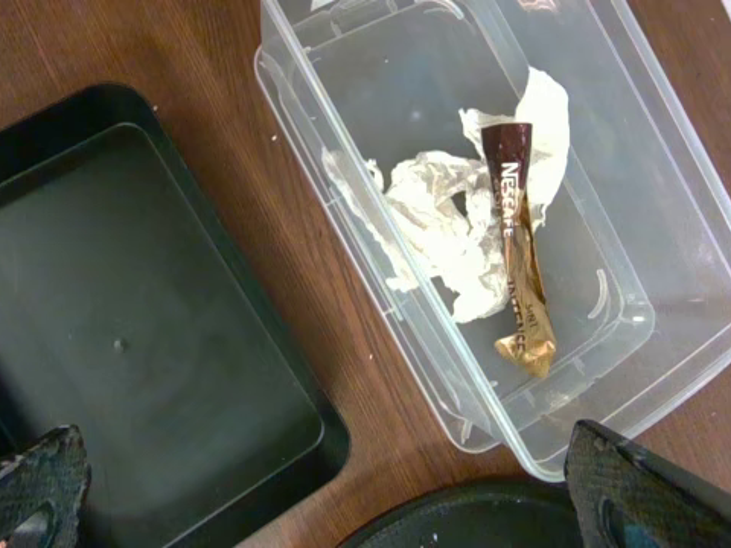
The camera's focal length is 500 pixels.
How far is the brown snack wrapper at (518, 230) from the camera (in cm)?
34.1
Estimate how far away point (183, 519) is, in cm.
31.6
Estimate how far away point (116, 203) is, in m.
0.319
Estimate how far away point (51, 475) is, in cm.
8.3
